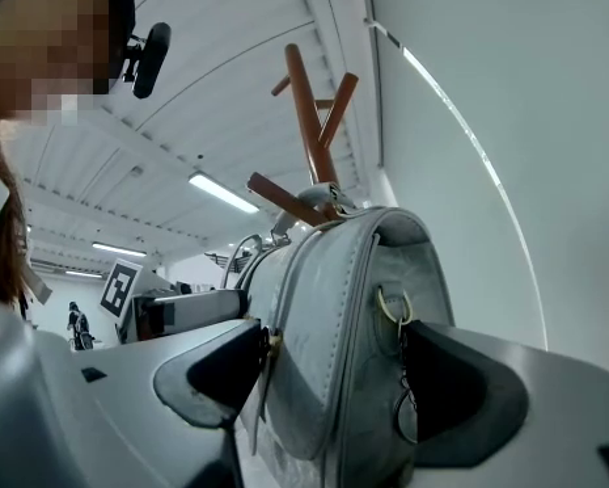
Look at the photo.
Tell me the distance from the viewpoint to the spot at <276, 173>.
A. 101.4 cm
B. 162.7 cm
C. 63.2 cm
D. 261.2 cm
D
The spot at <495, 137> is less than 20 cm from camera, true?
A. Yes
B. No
B
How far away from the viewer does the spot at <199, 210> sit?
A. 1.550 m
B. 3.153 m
B
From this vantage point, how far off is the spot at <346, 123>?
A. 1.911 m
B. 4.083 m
A
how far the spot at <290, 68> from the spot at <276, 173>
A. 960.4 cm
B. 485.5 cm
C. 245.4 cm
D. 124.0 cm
C
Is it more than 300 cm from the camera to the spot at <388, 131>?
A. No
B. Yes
A
